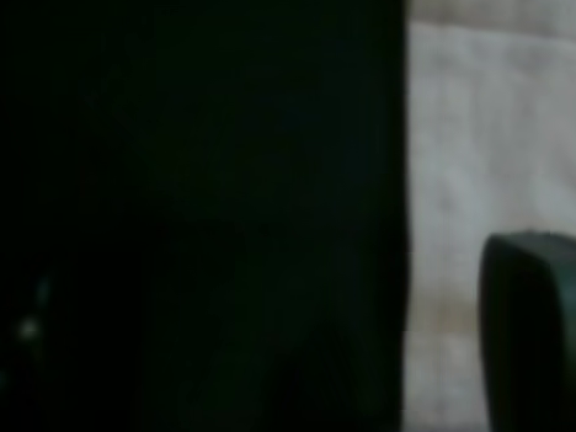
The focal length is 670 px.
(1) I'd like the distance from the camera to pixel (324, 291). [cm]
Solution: The camera is 19.1 cm from pixel (324, 291).
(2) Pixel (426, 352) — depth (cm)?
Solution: About 18.5 cm.
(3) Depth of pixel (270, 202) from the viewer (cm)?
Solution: Its depth is about 19.6 cm.
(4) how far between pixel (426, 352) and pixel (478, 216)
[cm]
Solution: Looks like 4.1 cm.
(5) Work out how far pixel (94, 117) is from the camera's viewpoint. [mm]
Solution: 203 mm from the camera.
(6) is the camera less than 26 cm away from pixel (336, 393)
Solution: yes
